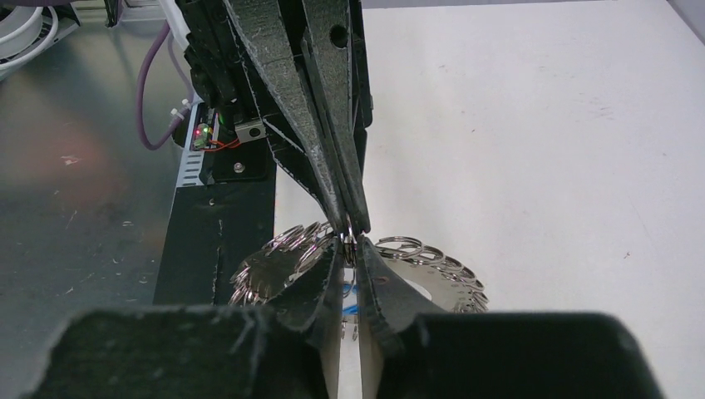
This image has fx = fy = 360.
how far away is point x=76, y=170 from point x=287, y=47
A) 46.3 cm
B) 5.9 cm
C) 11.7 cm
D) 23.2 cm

A)

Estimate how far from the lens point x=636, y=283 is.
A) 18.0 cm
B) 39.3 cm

B)

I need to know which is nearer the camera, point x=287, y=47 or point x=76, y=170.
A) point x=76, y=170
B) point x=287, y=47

B)

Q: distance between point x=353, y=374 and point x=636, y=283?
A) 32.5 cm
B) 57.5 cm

A)

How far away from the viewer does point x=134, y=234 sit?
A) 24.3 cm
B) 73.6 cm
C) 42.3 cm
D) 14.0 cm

C)

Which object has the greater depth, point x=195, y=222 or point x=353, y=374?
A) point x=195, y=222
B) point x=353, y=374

A)

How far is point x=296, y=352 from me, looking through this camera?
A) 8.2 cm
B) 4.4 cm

B)

